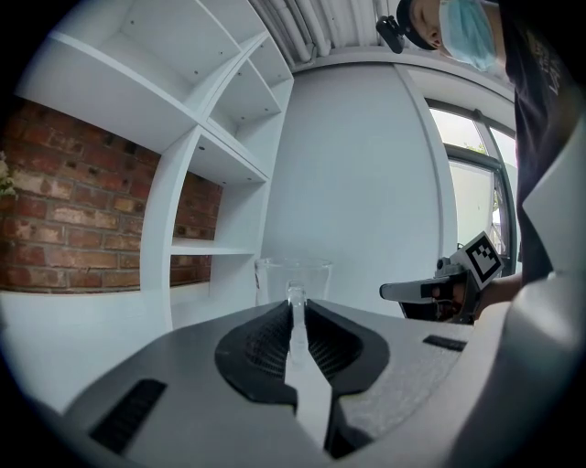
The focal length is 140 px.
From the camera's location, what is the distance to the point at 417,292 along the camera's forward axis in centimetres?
14.3

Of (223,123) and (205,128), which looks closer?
(205,128)

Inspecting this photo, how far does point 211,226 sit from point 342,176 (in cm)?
71.8

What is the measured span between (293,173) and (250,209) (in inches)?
18.77

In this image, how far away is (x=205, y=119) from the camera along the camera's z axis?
21.2cm

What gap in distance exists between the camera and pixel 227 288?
1.547 feet

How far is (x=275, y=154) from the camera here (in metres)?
0.480

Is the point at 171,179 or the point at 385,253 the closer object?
the point at 171,179

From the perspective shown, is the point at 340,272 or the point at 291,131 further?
the point at 291,131

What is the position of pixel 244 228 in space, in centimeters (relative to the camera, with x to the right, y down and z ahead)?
(-17.4, -1.7, 46.5)

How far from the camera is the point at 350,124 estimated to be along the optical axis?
0.706 metres

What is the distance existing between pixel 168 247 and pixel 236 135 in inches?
24.34

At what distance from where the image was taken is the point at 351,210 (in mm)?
666

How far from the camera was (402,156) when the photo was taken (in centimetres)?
58.2

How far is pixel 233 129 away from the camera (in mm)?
537

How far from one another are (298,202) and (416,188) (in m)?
0.640

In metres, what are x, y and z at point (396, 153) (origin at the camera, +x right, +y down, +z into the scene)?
(0.556, -0.446, 0.596)

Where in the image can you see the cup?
(293,274)
